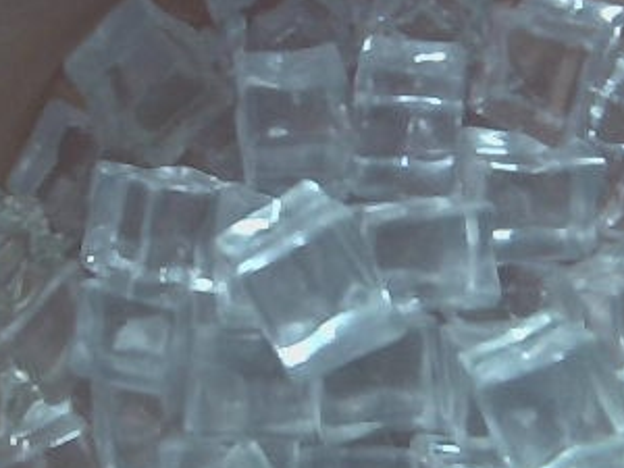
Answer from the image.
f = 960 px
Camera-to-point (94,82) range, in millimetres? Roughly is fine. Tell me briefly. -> Point (94,82) has a depth from the camera of 186 millimetres.
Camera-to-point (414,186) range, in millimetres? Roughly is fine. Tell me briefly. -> Point (414,186) has a depth from the camera of 185 millimetres.
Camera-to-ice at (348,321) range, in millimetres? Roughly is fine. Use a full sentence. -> The ice at (348,321) has a depth from the camera of 153 millimetres.
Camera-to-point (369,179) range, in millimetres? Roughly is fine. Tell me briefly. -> Point (369,179) has a depth from the camera of 183 millimetres.
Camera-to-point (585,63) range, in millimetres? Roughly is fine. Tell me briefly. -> Point (585,63) has a depth from the camera of 188 millimetres.
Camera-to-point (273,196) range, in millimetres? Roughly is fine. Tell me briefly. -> Point (273,196) has a depth from the camera of 181 millimetres.
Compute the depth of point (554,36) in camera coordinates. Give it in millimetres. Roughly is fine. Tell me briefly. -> Measured from the camera, point (554,36) is 189 millimetres away.
